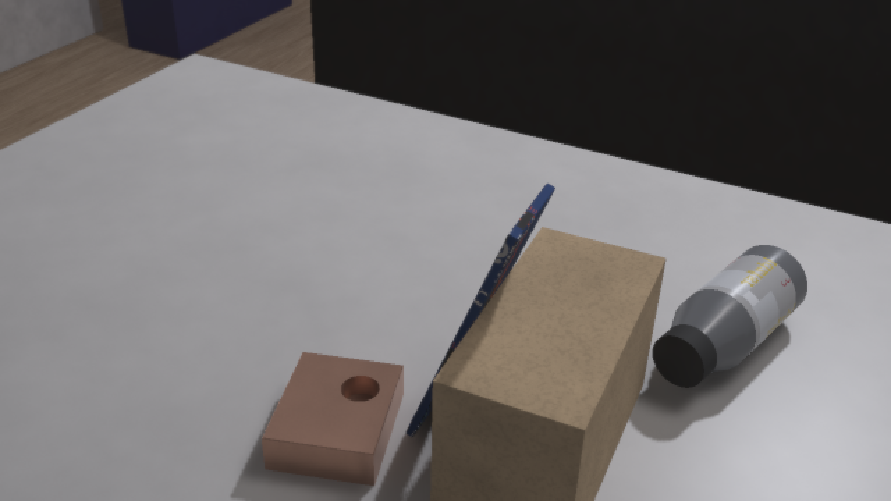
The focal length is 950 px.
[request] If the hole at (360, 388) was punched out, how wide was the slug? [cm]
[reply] 1.9 centimetres.
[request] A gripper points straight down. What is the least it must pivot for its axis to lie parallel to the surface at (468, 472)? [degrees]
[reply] 0°.
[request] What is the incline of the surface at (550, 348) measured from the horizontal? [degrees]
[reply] 0°.
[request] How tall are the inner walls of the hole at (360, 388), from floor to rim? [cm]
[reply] 1.2 centimetres.
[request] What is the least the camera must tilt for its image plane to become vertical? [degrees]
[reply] 34°.
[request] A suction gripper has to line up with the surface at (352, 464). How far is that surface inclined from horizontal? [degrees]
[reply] 90°.
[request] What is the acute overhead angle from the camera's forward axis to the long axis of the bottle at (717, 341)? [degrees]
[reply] 42°.
